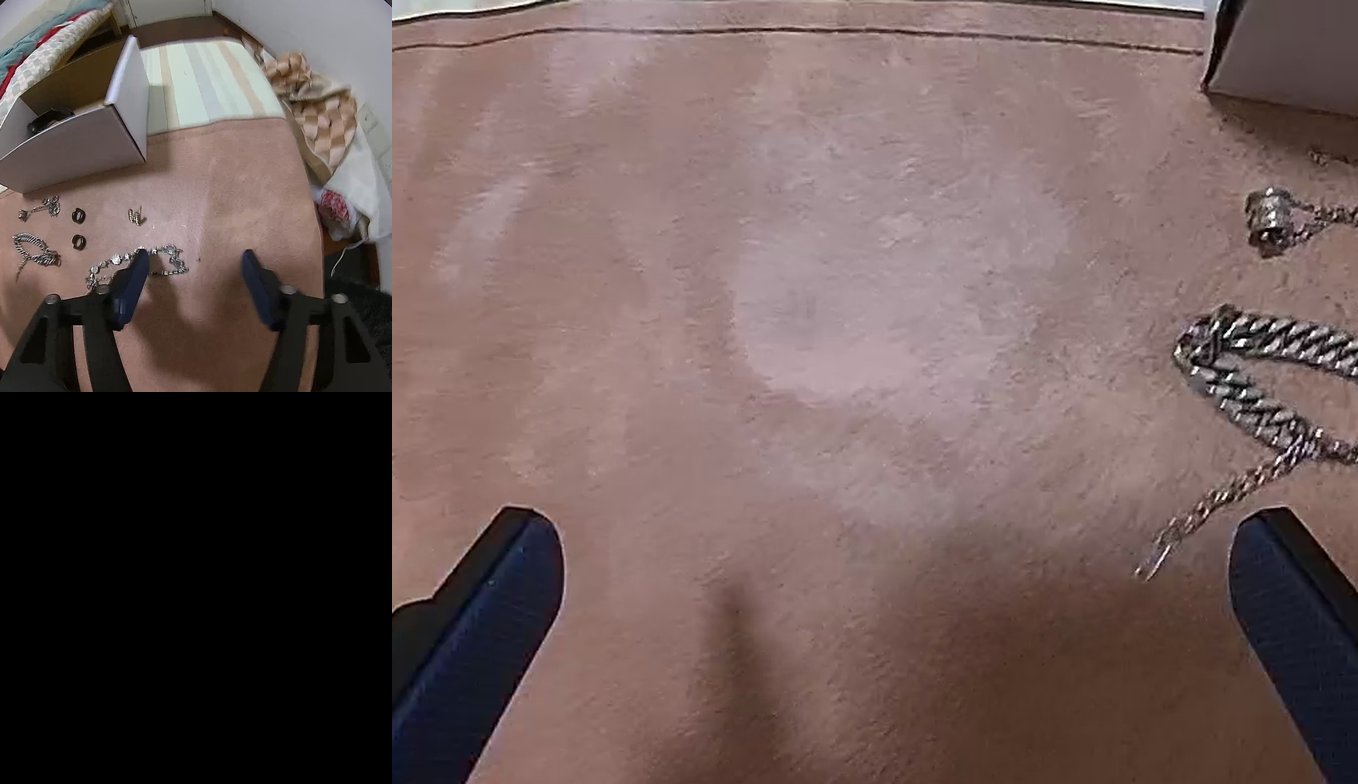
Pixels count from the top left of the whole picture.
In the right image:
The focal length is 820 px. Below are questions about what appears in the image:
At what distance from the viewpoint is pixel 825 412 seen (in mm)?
174

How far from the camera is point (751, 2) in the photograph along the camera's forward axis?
18.8cm

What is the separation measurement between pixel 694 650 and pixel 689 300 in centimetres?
7.9

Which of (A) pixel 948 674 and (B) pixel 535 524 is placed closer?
(B) pixel 535 524

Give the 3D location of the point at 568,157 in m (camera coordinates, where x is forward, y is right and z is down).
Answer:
(0.191, -0.078, -0.057)

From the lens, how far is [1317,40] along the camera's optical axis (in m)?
0.133

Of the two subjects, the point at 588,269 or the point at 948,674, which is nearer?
the point at 948,674

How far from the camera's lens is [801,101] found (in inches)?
7.17

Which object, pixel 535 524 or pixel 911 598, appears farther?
pixel 911 598

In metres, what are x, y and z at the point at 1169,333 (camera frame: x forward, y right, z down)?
(0.163, 0.062, -0.011)

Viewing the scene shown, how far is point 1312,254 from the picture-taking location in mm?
159

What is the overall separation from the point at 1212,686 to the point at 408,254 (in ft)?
0.740

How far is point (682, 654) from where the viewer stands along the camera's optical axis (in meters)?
0.174

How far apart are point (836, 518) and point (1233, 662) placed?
0.295ft

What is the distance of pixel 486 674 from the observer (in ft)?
0.286

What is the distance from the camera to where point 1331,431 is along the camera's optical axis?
0.155 m

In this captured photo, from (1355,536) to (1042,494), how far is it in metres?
0.070
